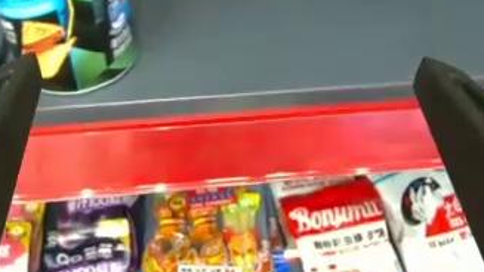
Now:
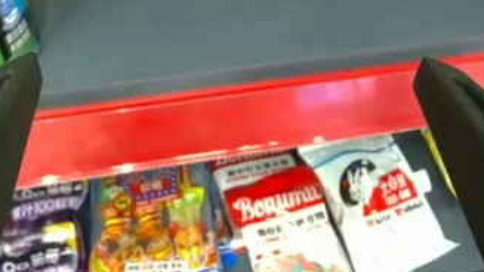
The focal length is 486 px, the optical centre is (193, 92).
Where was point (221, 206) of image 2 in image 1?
[276, 214]
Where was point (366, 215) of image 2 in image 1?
[428, 235]
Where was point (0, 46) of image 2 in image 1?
[105, 51]
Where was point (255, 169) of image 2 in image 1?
[313, 179]
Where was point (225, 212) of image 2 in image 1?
[280, 220]
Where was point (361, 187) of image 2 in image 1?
[424, 206]
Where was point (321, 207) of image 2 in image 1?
[381, 224]
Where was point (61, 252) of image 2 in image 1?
[114, 247]
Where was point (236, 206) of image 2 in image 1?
[292, 215]
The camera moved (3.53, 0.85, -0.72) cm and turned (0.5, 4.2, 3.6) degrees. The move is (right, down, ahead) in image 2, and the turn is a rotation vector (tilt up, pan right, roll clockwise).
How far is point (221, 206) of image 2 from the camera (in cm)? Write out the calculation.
In image 1: (276, 214)
Lens distortion: small
Without the rotation = (276, 214) rotated by (-0.5, -4.2, -3.6) degrees = (247, 213)
Parallax in x = 247 - 221 = 26 px
Pixels from centre = 247 - 193 = 54 px
Depth = (focal length * move right - pixels from centre * move ahead) / parallax = (486 * 3.53 - 54 * (-0.72)) / 26 = (1715.58 - (-38.88)) / 26 = 1754.46 / 26 = 67.5 cm
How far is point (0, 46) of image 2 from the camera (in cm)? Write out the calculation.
In image 1: (105, 51)
Lens distortion: small
Without the rotation = (105, 51) rotated by (-0.5, -4.2, -3.6) degrees = (65, 61)
Parallax in x = 65 - 0 = 65 px
Pixels from centre = 65 - 193 = -128 px
Depth = (focal length * move right - pixels from centre * move ahead) / parallax = (486 * 3.53 - (-128) * (-0.72)) / 65 = (1715.58 - 92.16) / 65 = 1623.42 / 65 = 25.0 cm
